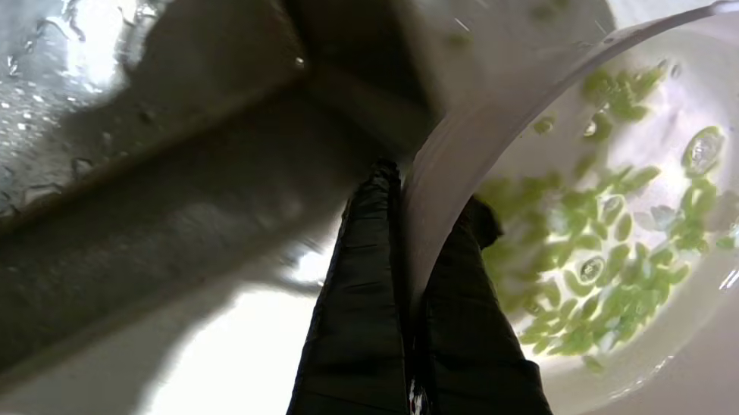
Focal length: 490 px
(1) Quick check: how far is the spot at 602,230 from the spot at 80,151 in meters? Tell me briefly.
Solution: I'd say 0.356 metres.
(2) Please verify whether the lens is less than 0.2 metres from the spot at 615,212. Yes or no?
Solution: Yes.
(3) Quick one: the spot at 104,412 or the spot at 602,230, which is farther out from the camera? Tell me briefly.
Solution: It's the spot at 104,412.
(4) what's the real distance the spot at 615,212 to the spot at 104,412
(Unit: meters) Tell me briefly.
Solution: Roughly 0.221 metres.
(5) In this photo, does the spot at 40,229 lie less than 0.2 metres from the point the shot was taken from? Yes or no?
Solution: No.
